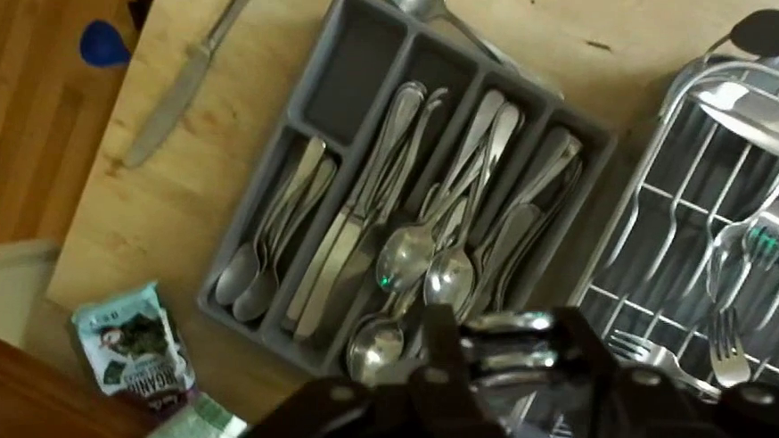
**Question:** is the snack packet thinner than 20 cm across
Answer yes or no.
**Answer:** Yes.

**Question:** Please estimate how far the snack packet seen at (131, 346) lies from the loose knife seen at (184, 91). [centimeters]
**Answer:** Approx. 24.1 cm.

